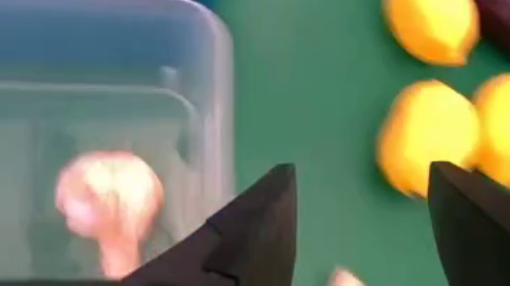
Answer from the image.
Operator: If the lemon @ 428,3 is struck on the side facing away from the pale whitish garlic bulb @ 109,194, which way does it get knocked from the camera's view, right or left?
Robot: left
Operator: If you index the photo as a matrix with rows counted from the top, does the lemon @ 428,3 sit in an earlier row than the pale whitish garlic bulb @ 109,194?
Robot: yes
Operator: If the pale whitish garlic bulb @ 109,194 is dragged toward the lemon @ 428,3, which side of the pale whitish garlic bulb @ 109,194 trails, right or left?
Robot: left
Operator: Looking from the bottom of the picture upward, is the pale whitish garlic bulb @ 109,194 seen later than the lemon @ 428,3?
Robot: no
